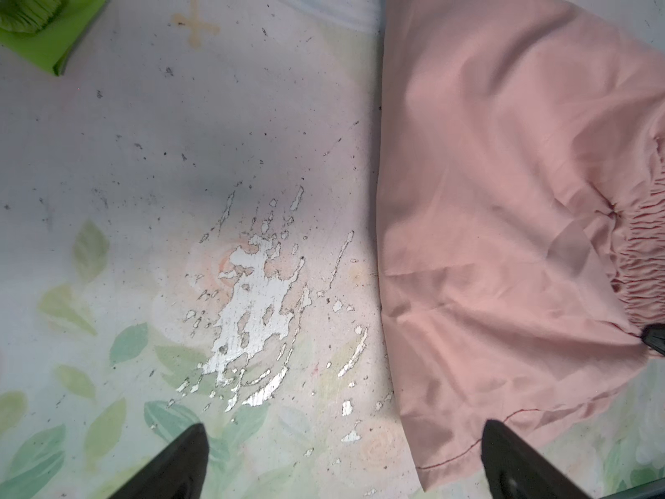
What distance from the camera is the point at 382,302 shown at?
197 millimetres

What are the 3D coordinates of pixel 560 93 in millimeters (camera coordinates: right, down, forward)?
(147, -93, 181)

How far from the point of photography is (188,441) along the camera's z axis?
8.0 centimetres

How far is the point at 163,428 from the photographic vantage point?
6.96 inches

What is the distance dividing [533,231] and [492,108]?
7.9 centimetres

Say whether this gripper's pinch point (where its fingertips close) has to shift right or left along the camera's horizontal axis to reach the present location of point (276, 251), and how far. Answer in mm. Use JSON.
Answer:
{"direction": "left", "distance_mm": 41}

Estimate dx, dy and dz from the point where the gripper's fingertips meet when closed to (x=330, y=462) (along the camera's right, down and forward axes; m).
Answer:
(-0.005, 0.100, 0.122)

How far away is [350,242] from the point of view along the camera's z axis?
0.207m

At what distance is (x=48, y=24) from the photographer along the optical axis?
0.485 ft

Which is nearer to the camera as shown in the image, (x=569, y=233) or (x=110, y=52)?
(x=110, y=52)

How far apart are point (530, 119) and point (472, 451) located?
21.2 centimetres

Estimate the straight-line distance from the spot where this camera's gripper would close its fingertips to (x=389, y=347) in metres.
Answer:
0.117

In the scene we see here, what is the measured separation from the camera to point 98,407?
6.56 inches

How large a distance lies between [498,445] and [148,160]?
20.6 centimetres

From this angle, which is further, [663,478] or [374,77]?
[663,478]

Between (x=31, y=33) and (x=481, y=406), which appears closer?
(x=31, y=33)

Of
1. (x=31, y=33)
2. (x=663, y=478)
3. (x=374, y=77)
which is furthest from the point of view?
(x=663, y=478)

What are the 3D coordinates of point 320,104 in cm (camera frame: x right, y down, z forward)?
(-0.8, -9.0, 19.6)

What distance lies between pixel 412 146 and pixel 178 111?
13.9 cm

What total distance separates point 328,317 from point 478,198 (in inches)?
4.96

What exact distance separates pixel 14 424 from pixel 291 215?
190mm

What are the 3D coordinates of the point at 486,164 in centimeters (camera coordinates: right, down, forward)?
(9.7, -4.8, 17.5)

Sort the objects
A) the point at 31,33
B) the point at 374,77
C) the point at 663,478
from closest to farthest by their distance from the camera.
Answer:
the point at 31,33, the point at 374,77, the point at 663,478

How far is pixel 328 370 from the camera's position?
20.7 centimetres

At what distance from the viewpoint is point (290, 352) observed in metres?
0.198

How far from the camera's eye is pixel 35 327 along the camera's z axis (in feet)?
0.515

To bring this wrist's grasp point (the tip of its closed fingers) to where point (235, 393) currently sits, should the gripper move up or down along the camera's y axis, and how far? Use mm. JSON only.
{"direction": "down", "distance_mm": 35}
